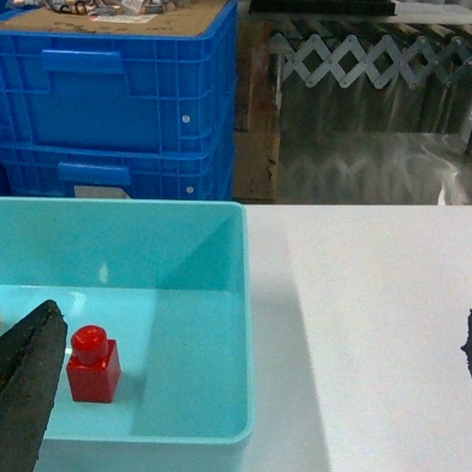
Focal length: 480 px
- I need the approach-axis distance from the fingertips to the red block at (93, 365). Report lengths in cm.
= 16.5
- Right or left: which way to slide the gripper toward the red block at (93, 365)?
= left
